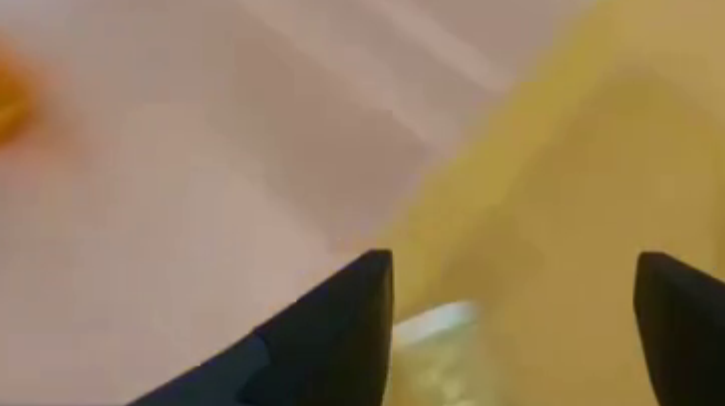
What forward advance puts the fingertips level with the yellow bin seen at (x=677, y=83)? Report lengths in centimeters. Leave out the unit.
15.7
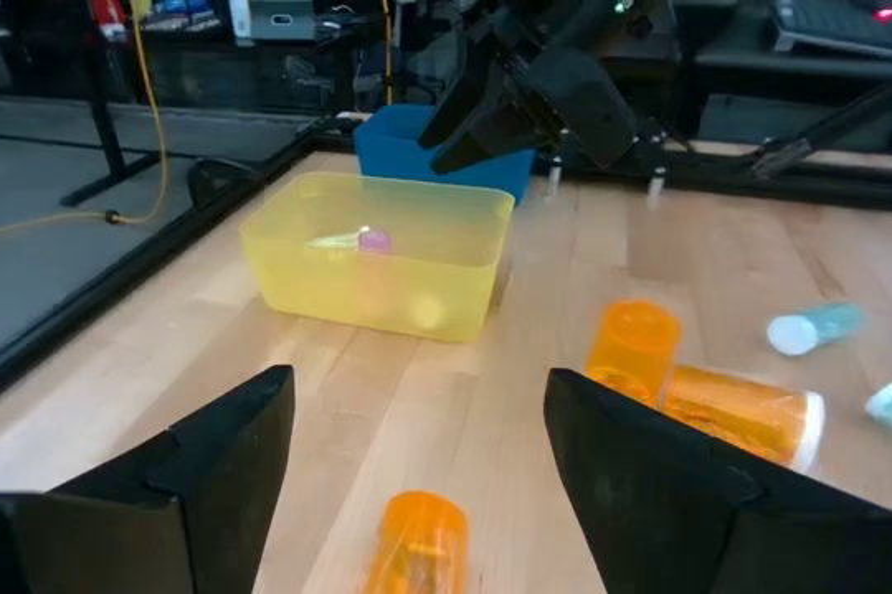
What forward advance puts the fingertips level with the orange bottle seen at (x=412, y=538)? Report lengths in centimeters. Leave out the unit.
8.7
